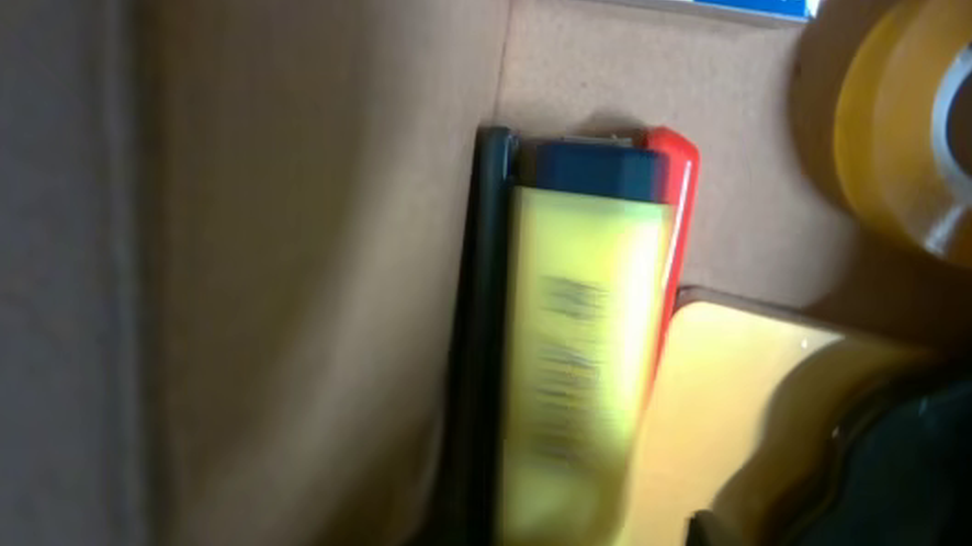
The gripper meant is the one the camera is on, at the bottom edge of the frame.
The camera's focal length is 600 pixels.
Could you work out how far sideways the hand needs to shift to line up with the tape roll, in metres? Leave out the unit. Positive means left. -0.062
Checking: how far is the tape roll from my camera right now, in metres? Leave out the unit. 0.112
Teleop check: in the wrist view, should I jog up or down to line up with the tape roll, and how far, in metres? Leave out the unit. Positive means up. 0.070
